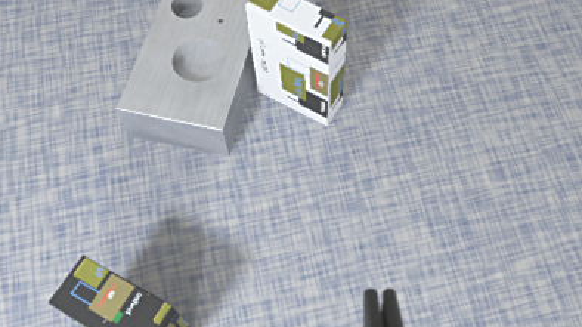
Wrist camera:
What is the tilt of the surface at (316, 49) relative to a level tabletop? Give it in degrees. 89°
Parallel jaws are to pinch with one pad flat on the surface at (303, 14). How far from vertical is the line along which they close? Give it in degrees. 0°
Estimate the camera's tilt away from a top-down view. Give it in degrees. 25°
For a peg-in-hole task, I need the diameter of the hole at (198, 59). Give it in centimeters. 4 cm
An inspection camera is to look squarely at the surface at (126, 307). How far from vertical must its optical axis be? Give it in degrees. 0°
